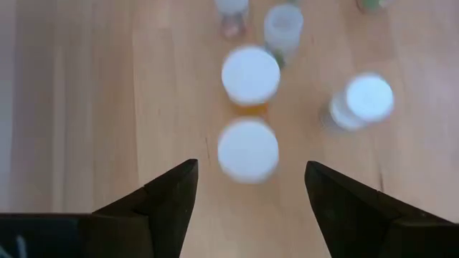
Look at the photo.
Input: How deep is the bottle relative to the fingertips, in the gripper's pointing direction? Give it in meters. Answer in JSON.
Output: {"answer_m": 0.069}
